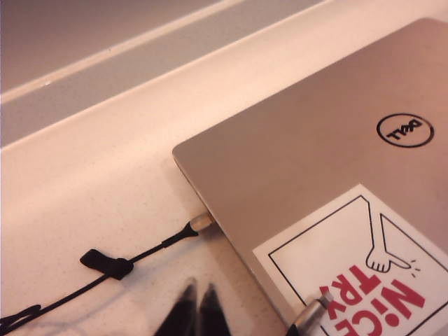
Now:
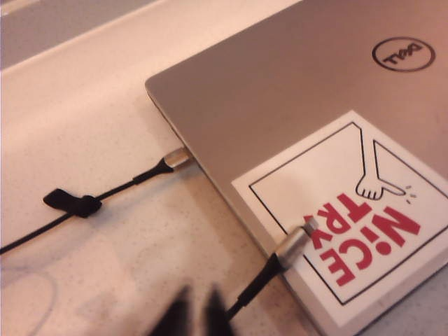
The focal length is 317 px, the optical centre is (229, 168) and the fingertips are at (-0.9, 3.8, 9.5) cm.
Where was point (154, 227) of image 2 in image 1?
[180, 289]
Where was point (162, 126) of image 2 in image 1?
[186, 188]
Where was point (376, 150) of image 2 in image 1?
[383, 224]
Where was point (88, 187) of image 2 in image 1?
[120, 248]
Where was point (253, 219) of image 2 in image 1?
[273, 288]
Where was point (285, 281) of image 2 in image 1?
out of view
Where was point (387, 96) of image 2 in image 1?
[391, 171]
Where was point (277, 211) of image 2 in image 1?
[295, 280]
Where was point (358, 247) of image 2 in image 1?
[369, 318]
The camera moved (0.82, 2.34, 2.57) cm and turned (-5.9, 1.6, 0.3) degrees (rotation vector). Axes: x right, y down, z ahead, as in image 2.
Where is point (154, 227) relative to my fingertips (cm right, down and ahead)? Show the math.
Match in image 1: (180, 289)
Lens distortion: small
Without the rotation = (180, 289) rotated by (5.9, -1.6, -0.3) degrees = (173, 254)
Parallax in y = 254 - 227 = 27 px
Pixels from centre = 254 - 168 = 86 px
Depth = (focal length * move down - pixels from centre * move ahead) / parallax = (317 * 2.34 - 86 * 2.57) / 27 = (741.78 - 221.02) / 27 = 520.76 / 27 = 19.3 cm
Right of the camera = (x - centre x) * depth / focal length = (154 - 229) * 19.3 / 317 = -4.6 cm
Down from the camera = (y - centre y) * depth / focal length = (227 - 168) * 19.3 / 317 = 3.6 cm
Offset = (right, down, depth) - fingertips = (-4.6, 3.6, 19.3) - (-0.9, 3.8, 9.5) = (-3.7, -0.2, 9.8) cm
Is that point where the fingertips would close? no
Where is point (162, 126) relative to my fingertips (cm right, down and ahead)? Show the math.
Match in image 1: (186, 188)
Lens distortion: small
Without the rotation = (186, 188) rotated by (5.9, -1.6, -0.3) degrees = (177, 156)
Parallax in y = 156 - 126 = 30 px
Pixels from centre = 156 - 168 = -12 px
Depth = (focal length * move down - pixels from centre * move ahead) / parallax = (317 * 2.34 - (-12) * 2.57) / 30 = (741.78 - (-30.84)) / 30 = 772.62 / 30 = 25.8 cm
Right of the camera = (x - centre x) * depth / focal length = (162 - 229) * 25.8 / 317 = -5.5 cm
Down from the camera = (y - centre y) * depth / focal length = (126 - 168) * 25.8 / 317 = -3.4 cm
Offset = (right, down, depth) - fingertips = (-5.5, -3.4, 25.8) - (-0.9, 3.8, 9.5) = (-4.6, -7.2, 16.3) cm
Is that point where the fingertips would close? no
